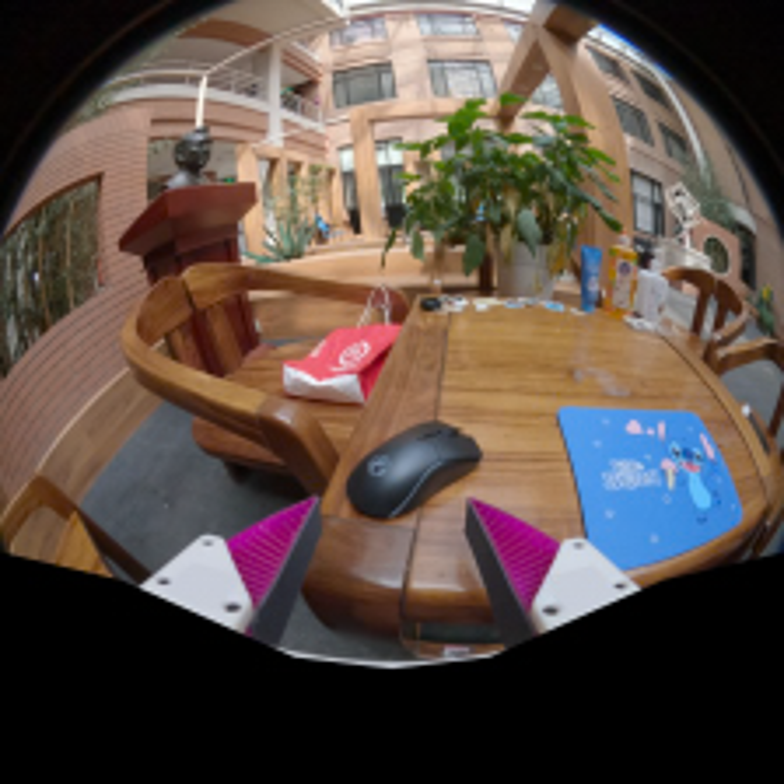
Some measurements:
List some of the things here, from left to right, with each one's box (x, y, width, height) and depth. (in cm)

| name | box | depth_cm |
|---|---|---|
| red wooden pedestal | [119, 182, 140, 192] | 92.0 |
| wooden chair | [122, 262, 252, 232] | 38.9 |
| red and white bag | [284, 287, 115, 115] | 73.0 |
| black computer mouse | [346, 420, 137, 98] | 23.0 |
| green potted plant | [402, 98, 218, 196] | 85.0 |
| blue tube | [581, 245, 21, 67] | 54.1 |
| yellow bottle | [602, 234, 35, 84] | 52.0 |

